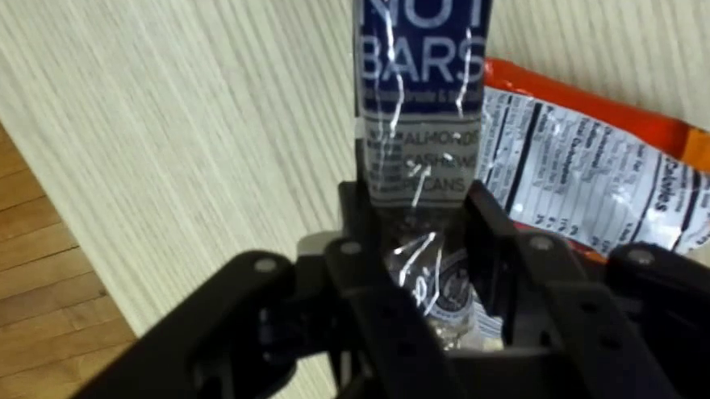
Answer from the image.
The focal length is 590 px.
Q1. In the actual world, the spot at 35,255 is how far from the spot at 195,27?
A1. 107.3cm.

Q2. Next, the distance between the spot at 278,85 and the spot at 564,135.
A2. 10.5cm.

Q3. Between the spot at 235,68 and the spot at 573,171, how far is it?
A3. 12.7cm.

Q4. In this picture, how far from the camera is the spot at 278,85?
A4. 22.9cm.

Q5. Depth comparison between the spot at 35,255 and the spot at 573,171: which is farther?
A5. The spot at 35,255.

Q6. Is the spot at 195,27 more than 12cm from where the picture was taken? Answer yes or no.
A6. Yes.

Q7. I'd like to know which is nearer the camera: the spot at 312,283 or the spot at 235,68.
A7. The spot at 312,283.

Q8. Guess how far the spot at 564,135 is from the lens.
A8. 20.0cm.

